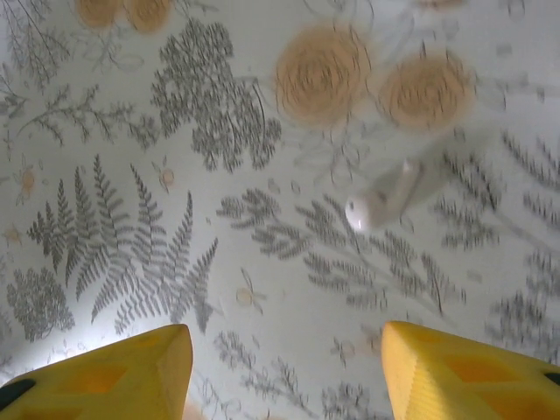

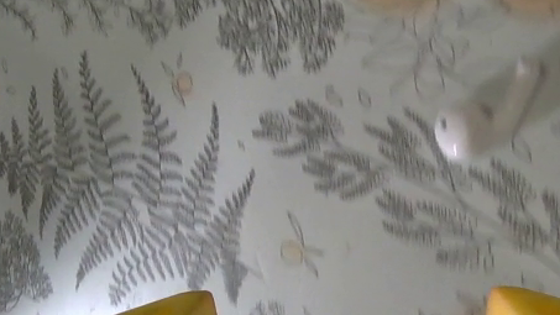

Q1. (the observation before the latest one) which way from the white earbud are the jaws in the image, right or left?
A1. left

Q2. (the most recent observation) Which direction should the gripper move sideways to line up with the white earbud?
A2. right

